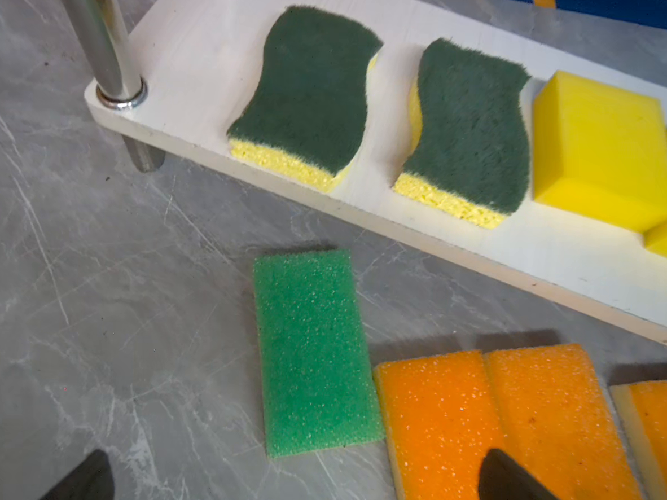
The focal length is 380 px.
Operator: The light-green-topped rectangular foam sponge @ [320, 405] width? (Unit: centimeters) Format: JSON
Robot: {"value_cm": 6.6}
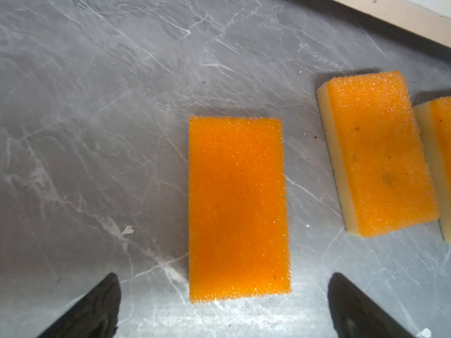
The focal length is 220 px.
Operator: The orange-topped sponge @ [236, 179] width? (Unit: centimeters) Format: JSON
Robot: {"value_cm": 6.8}
